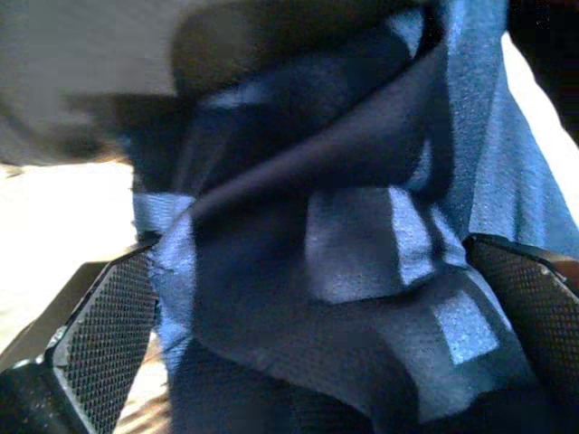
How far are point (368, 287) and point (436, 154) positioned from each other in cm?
4.7

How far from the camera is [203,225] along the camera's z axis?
102 millimetres

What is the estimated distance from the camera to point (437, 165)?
0.11 m

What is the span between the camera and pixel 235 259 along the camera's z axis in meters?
0.10

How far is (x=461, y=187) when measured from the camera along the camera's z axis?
10.9 centimetres

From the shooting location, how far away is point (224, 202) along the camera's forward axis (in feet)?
0.33

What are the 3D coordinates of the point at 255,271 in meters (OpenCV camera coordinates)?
(-0.009, 0.015, 0.098)

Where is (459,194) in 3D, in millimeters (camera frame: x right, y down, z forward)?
(53, -7, 109)

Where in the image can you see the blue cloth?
[344, 244]

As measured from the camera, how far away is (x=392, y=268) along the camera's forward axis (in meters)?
0.09

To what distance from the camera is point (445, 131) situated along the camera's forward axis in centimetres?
10.7

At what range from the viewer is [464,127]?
0.354 ft
